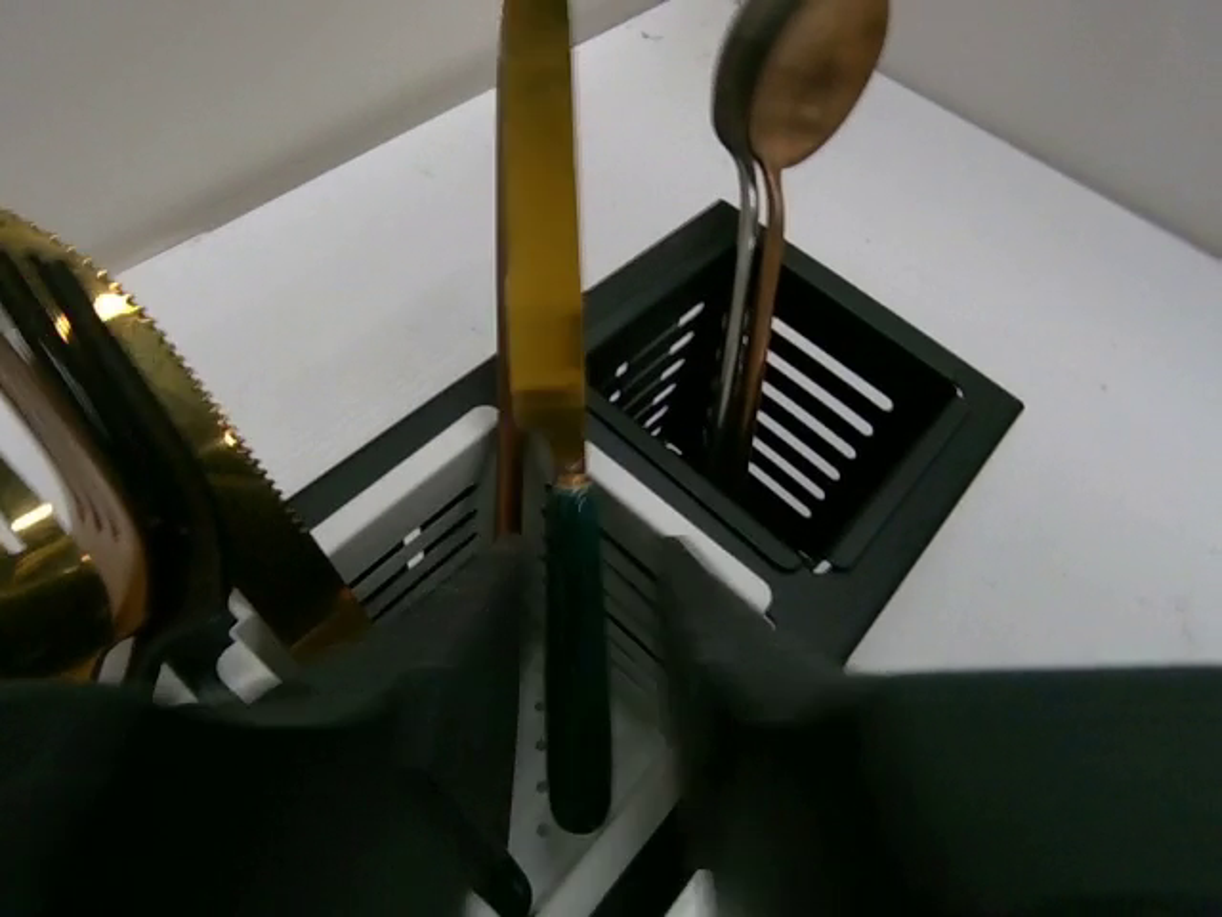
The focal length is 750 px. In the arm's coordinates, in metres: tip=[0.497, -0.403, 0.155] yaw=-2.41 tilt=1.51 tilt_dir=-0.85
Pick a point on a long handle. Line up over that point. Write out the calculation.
Long handle: at (575, 696)
Going straight down, the gripper lands at: (538, 739)
Error right in the image ~ -0.004 m
Error up in the image ~ -0.036 m (as if seen from straight overhead; perspective puts the point's pixel above the landing spot)
Image right, in the arm's axes = (cos(yaw), sin(yaw)) = (cos(-2.41), sin(-2.41)) = (-0.744, -0.668)
Image up, in the arm's axes = (-sin(yaw), cos(yaw)) = (0.668, -0.744)
Move = error right * image right + error up * image up = -0.004 * (-0.744, -0.668) + (-0.036) * (0.668, -0.744) = (-0.021, 0.029) m
Goal = tip + move = (0.497, -0.403) + (-0.021, 0.029) = (0.476, -0.374) m
Length of the move = sqrt((-0.021)**2 + 0.029**2) = 0.036 m
Lined up to begin with (within 0.02 m)? 0.036 >= 0.02, so no
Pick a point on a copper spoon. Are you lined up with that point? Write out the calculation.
Copper spoon: at (821, 62)
Going straight down, the gripper lands at: (538, 739)
Error right in the image ~ 0.051 m
Error up in the image ~ 0.118 m
Image right, in the arm's axes = (cos(yaw), sin(yaw)) = (cos(-2.41), sin(-2.41)) = (-0.744, -0.668)
Image up, in the arm's axes = (-sin(yaw), cos(yaw)) = (0.668, -0.744)
Move = error right * image right + error up * image up = 0.051 * (-0.744, -0.668) + 0.118 * (0.668, -0.744) = (0.041, -0.122) m
Goal = tip + move = (0.497, -0.403) + (0.041, -0.122) = (0.538, -0.525) m
Length of the move = sqrt(0.041**2 + (-0.122)**2) = 0.129 m
Lined up (within 0.02 m)? 0.129 >= 0.02, so no
